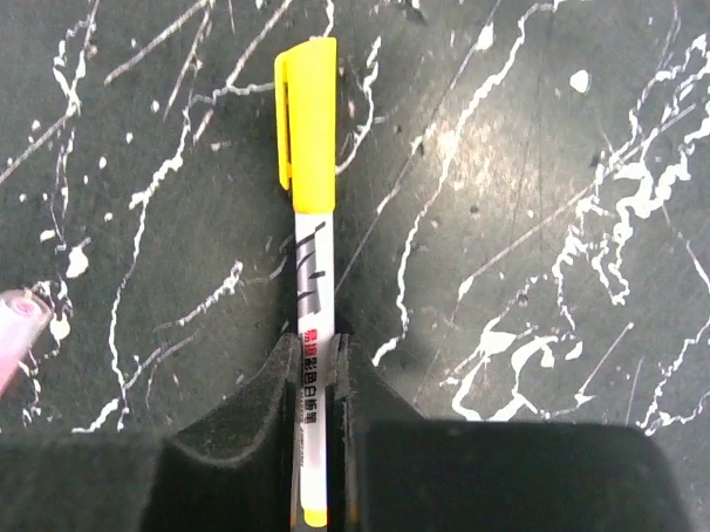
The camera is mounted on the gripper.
**Question:** From this vantage point, how far off is the yellow cap at x=308, y=63?
**Answer:** Roughly 0.118m.

**Question:** Can u tell how long the yellow cap at x=308, y=63 is
**Answer:** Roughly 0.041m.

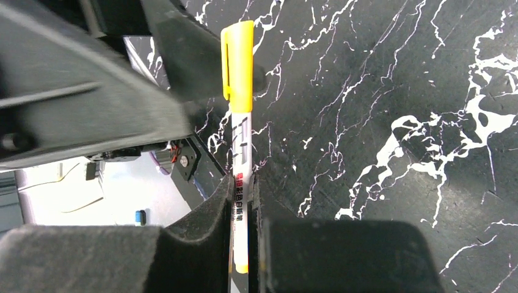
**Question:** From this vantage point, how far off is the yellow cap at x=236, y=33?
**Answer:** Roughly 0.117m.

